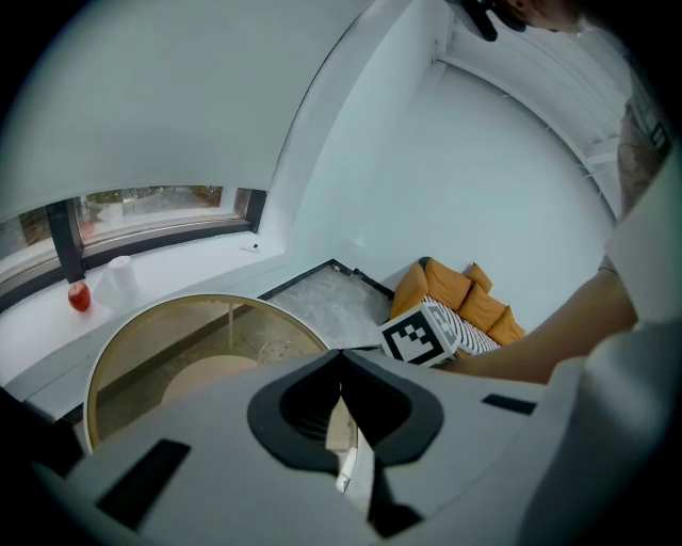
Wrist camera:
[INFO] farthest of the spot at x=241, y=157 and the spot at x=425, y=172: spot at x=425, y=172
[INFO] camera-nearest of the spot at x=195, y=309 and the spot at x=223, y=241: spot at x=195, y=309
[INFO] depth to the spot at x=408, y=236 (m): 1.6
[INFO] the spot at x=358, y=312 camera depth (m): 1.4
